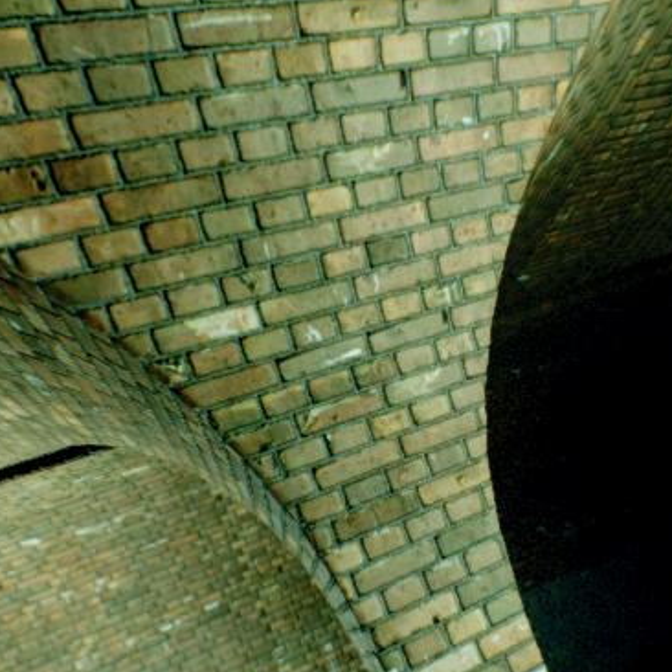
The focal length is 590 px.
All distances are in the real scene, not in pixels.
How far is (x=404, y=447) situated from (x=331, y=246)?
703 millimetres

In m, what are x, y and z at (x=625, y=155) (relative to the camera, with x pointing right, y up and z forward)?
(1.86, 1.15, 3.71)

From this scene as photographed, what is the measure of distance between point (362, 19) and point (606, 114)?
2.03 meters

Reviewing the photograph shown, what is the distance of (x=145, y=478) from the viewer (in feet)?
17.7

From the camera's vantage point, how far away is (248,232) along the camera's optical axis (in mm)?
1875

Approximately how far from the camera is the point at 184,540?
5.94 m

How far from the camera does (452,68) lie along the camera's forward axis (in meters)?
1.94

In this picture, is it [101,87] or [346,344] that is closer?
[101,87]

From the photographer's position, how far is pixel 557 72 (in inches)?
80.7

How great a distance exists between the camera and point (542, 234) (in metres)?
4.23

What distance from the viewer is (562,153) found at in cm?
326

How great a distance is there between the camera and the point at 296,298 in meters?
1.94

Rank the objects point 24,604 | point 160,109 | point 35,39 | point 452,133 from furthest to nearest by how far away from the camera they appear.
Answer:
point 24,604 > point 452,133 > point 160,109 > point 35,39

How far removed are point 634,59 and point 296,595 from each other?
5727mm

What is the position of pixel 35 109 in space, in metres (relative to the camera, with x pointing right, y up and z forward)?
(-0.70, 0.53, 1.66)

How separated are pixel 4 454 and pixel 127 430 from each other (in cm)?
152

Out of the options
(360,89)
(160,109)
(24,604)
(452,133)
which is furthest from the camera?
(24,604)

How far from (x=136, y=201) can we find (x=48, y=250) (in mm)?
259

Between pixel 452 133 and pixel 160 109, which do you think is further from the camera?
pixel 452 133

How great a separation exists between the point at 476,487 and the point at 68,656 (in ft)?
18.1

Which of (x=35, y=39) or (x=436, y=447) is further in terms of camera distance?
(x=436, y=447)

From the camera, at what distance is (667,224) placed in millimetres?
4606

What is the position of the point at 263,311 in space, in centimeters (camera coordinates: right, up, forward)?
(-21, 6, 191)
